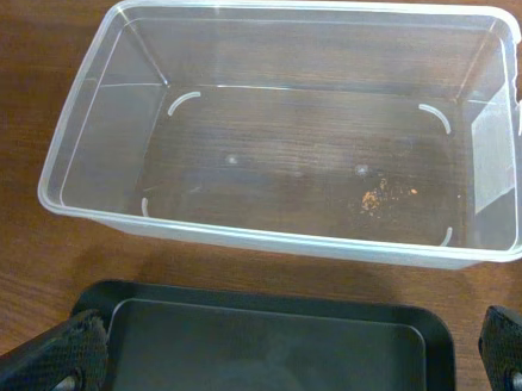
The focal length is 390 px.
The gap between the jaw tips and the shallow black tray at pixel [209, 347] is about 23.4 cm.
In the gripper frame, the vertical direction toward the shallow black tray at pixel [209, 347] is down.
